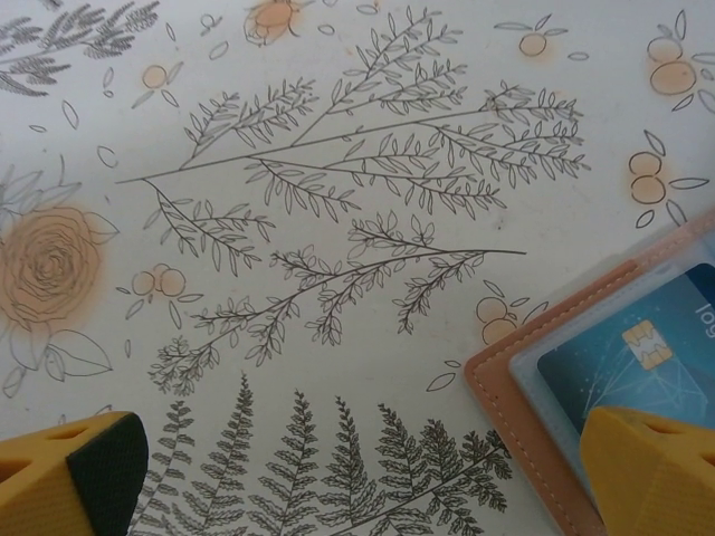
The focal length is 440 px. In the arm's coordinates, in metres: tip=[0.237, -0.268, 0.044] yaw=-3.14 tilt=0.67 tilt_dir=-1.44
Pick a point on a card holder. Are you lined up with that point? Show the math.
Card holder: at (523, 408)
Spot straight below the gripper: (375, 413)
Gap right in the picture ≈ 0.041 m
Gap up in the picture ≈ 0.002 m
Picture right, in the arm's axes = (cos(yaw), sin(yaw)) = (cos(-3.14), sin(-3.14)) = (-1.000, -0.002)
Picture up, in the arm's axes = (-sin(yaw), cos(yaw)) = (0.002, -1.000)
Move = gap right · picture right + gap up · picture up = 0.041 · (-1.000, -0.002) + 0.002 · (0.002, -1.000) = (-0.041, -0.002) m
Target = tip + move = (0.237, -0.268) + (-0.041, -0.002) = (0.196, -0.270) m
Length of the move = √((-0.041)² + (-0.002)²) = 0.041 m
Lined up (within 0.02 m)? 0.041 ≥ 0.02, so no
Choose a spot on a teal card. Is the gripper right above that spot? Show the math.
Teal card: at (626, 351)
Spot straight below the gripper: (375, 413)
Gap right in the picture ≈ 0.067 m
Gap up in the picture ≈ 0.016 m
Picture right, in the arm's axes = (cos(yaw), sin(yaw)) = (cos(-3.14), sin(-3.14)) = (-1.000, -0.002)
Picture up, in the arm's axes = (-sin(yaw), cos(yaw)) = (0.002, -1.000)
Move = gap right · picture right + gap up · picture up = 0.067 · (-1.000, -0.002) + 0.016 · (0.002, -1.000) = (-0.067, -0.016) m
Target = tip + move = (0.237, -0.268) + (-0.067, -0.016) = (0.170, -0.284) m
Length of the move = √((-0.067)² + (-0.016)²) = 0.069 m
Lined up (within 0.02 m)? 0.069 ≥ 0.02, so no
